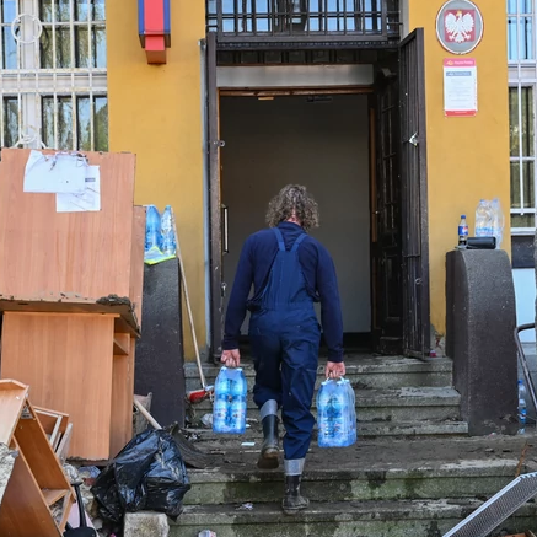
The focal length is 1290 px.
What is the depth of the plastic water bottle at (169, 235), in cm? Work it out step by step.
Opposite edges: (167, 205), (170, 258)
Real size ~ 37.4 cm
Size in the image = sqrt((170 - 167)**2 + (258 - 205)**2) = 53 px
Depth = focal length * real size / size in the image = 1290 * 37.4 / 53 = 910.3 cm
